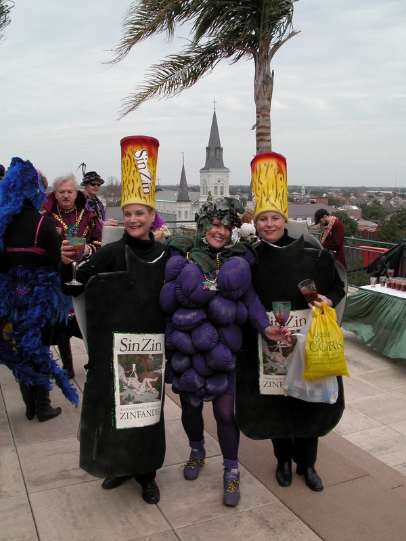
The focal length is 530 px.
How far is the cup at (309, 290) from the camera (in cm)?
265.0
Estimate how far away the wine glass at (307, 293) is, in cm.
265.0
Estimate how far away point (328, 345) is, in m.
2.643
